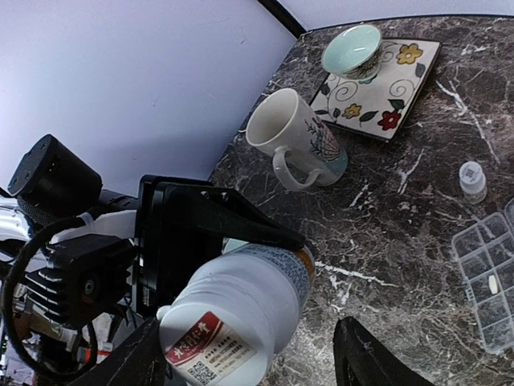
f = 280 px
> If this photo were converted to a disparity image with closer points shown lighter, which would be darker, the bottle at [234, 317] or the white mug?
the white mug
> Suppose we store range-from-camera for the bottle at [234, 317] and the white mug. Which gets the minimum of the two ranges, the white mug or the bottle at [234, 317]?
the bottle
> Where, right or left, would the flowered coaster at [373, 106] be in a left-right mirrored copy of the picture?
left
